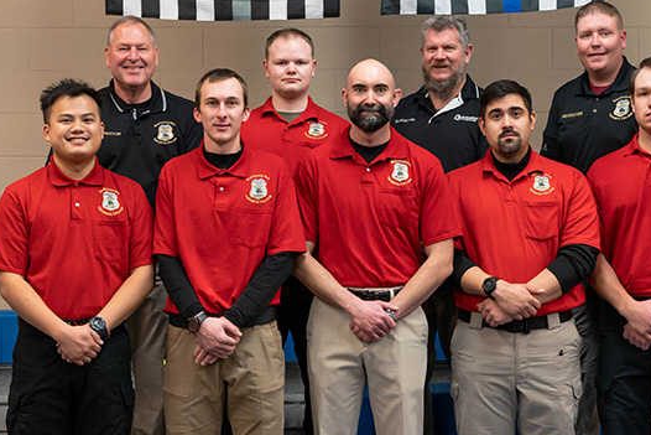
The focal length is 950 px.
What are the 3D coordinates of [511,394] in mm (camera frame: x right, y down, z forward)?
(610, 579, 3059)

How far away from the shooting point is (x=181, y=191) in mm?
3044

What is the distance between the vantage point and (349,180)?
3100mm

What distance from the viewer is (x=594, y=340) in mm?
3287

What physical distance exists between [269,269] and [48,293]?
690 millimetres

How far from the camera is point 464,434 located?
310 centimetres

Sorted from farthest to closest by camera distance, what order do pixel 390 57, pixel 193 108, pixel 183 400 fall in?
pixel 390 57, pixel 193 108, pixel 183 400

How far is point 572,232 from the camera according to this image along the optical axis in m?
3.06

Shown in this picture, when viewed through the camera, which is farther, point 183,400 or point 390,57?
point 390,57

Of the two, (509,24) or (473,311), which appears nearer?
(473,311)

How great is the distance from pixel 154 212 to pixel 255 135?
0.50 metres

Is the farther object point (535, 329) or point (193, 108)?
point (193, 108)

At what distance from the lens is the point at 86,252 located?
3.00 m

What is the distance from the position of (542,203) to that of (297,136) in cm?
93

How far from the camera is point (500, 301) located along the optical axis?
300 cm

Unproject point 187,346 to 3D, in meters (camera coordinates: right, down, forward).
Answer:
(-0.43, 0.40, 2.96)

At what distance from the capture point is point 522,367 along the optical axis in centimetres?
302

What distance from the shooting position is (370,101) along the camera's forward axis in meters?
3.06

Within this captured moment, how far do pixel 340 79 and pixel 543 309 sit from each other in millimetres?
2204

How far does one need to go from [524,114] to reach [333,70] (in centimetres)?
193

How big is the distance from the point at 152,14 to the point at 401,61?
141 cm

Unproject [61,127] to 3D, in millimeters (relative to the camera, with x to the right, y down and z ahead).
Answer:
(-829, -283, 3020)

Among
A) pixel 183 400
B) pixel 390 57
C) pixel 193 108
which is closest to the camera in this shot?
pixel 183 400
